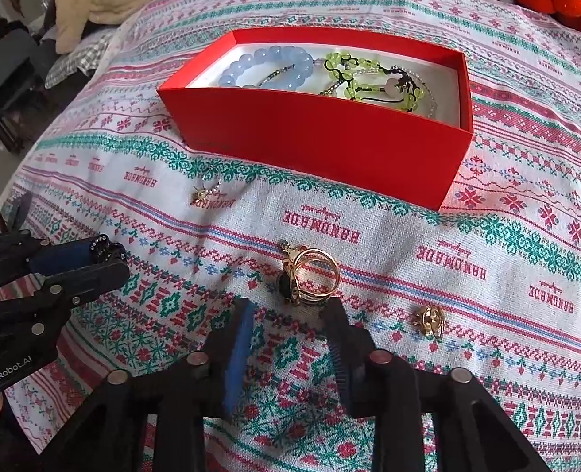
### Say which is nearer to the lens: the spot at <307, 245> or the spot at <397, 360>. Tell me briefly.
That would be the spot at <397, 360>.

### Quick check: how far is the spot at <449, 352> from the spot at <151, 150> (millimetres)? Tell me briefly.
About 230 millimeters.

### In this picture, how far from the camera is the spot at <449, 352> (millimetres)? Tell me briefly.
Depth: 101 millimeters.

